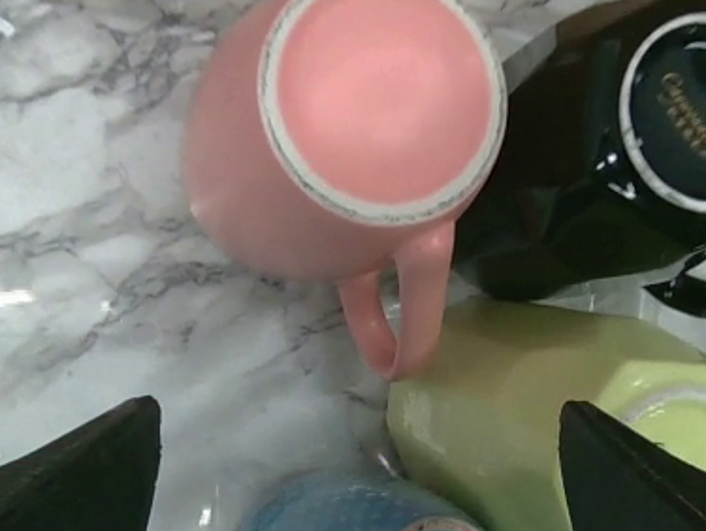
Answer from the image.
- Judge whether the yellow-green mug at (537, 428) lies more than 0.1 m away from the camera. Reply YES or NO.
- YES
- distance from the yellow-green mug at (537, 428) to the spot at (385, 328)? Reply in plain English.
- Somewhere around 0.067 m.
- How far away does the black mug at (688, 127) sit from the point where this was shot? Reply in plain English.
- I'd estimate 0.173 m.
